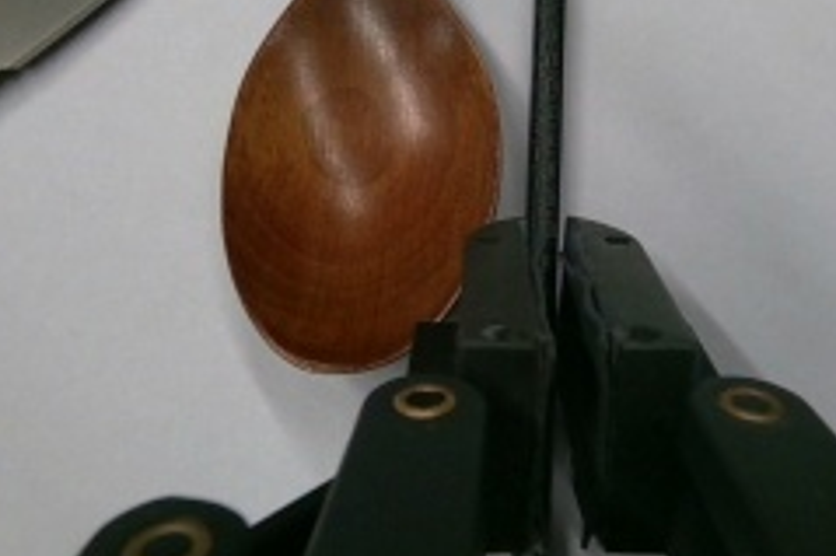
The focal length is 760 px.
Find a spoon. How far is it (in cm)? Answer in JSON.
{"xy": [362, 138], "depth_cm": 11.6}
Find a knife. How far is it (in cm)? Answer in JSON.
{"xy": [33, 1], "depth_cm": 13.6}
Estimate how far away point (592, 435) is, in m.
0.077
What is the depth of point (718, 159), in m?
0.118
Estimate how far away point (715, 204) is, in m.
0.115
